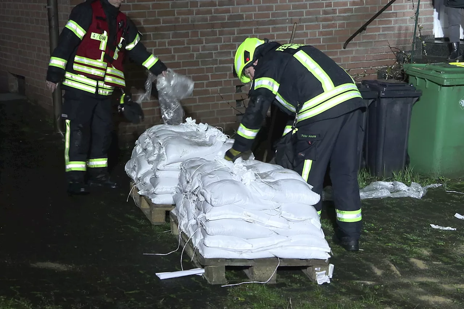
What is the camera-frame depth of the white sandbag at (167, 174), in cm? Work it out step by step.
Edge pixels: (154, 173), (179, 174)
Real size across the line of sight: about 21.3 cm
Size in pixels = sqrt((179 - 154)^2 + (174 - 173)^2) = 25 px
Focal length: about 610 px
Depth = focal length * real size / size in pixels = 610 * 21.3 / 25 = 519.7 cm
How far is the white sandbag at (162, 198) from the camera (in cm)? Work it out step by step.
Edge pixels: (148, 198), (172, 198)
Real size across the line of sight: about 20.1 cm
Size in pixels = 172 - 148 = 24 px
Depth = focal length * real size / size in pixels = 610 * 20.1 / 24 = 510.9 cm
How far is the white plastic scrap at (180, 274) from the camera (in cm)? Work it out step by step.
Edge pixels: (157, 276), (204, 271)
Real size across the line of sight: about 33.1 cm
Size in pixels = sqrt((204 - 157)^2 + (276 - 271)^2) = 47 px
Depth = focal length * real size / size in pixels = 610 * 33.1 / 47 = 429.6 cm
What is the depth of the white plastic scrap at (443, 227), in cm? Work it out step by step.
Edge pixels: (430, 225), (456, 230)
Real size across the line of sight: about 22.6 cm
Size in pixels = sqrt((456 - 430)^2 + (230 - 225)^2) = 26 px
Depth = focal length * real size / size in pixels = 610 * 22.6 / 26 = 530.2 cm
